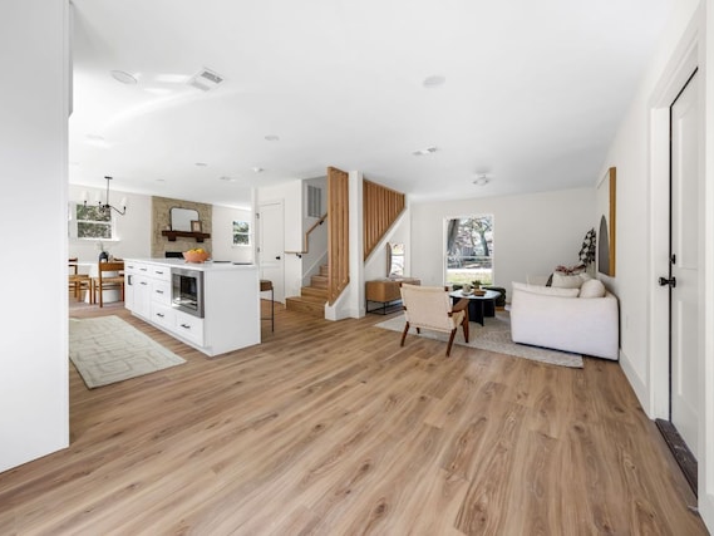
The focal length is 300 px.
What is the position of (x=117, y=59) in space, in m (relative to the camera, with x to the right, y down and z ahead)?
(-1.74, -1.51, 2.12)

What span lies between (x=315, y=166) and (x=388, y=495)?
4575 mm

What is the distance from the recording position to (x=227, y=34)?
6.27ft

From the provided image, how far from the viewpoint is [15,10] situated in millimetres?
1445

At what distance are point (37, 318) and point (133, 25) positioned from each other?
1.82 meters

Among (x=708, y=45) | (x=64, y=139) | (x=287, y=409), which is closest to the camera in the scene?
(x=708, y=45)

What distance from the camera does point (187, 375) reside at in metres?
2.67

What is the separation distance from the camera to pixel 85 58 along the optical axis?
2.09 m

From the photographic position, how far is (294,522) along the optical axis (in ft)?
4.00

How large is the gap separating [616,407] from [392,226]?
4984mm

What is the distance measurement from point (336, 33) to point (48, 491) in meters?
2.89

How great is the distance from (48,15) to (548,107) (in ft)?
12.3

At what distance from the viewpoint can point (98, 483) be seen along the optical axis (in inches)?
54.9

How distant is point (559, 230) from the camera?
693 centimetres

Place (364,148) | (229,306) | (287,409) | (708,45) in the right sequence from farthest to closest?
(364,148) > (229,306) > (287,409) > (708,45)

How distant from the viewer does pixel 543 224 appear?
7.07 meters

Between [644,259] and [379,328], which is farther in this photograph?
[379,328]

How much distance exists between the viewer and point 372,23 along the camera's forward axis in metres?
1.84

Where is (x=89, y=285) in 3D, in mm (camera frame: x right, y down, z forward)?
(-5669, 377, 6162)

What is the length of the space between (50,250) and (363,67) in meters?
2.31

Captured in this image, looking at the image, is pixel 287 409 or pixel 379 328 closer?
pixel 287 409

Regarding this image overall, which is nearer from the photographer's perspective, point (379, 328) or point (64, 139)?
point (64, 139)

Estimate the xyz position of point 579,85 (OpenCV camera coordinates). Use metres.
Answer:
(1.83, -1.51, 2.59)
